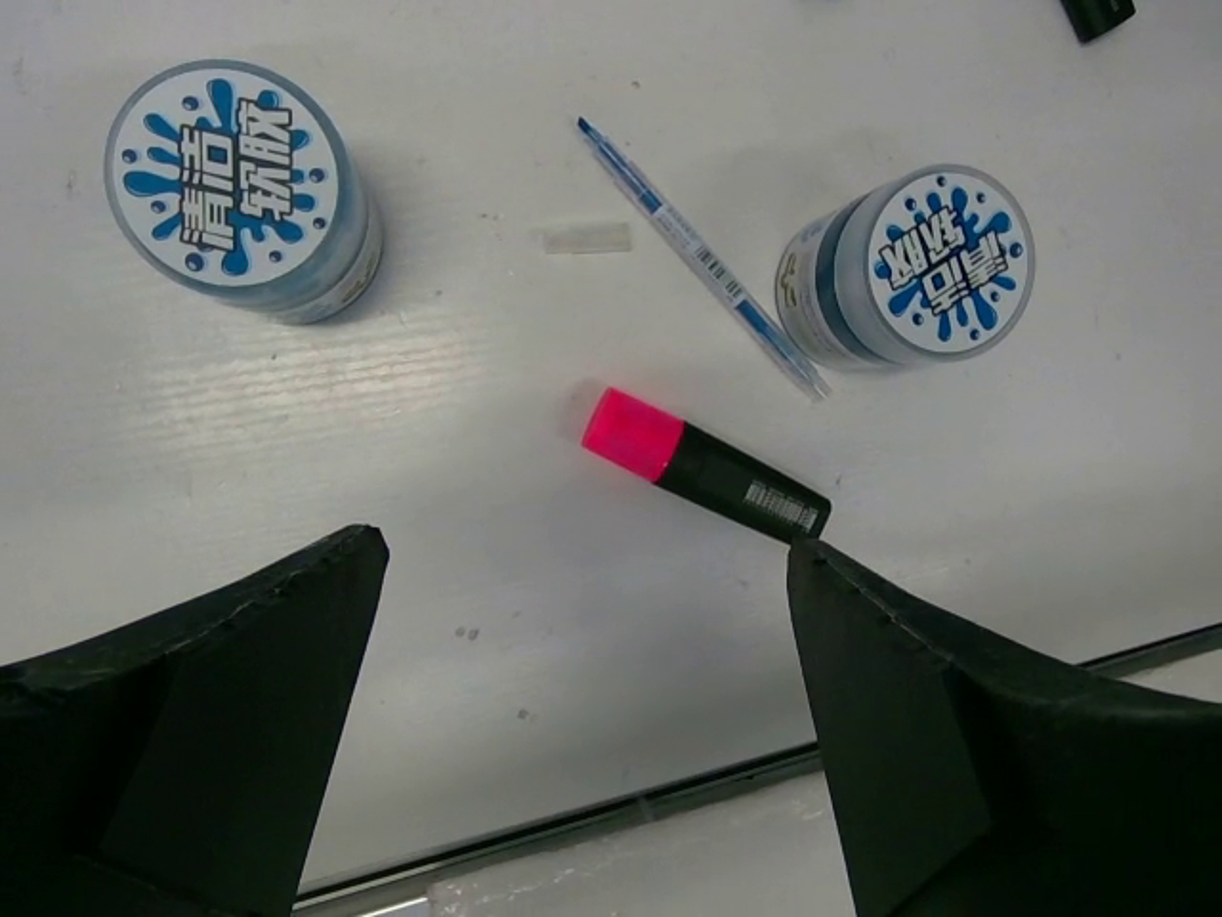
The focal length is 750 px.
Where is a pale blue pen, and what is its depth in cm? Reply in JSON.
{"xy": [676, 230], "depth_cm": 29.3}
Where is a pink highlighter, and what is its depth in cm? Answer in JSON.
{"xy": [646, 440], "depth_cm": 28.3}
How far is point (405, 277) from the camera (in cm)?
27.9
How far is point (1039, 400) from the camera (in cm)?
33.0
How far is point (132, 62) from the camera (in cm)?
25.7
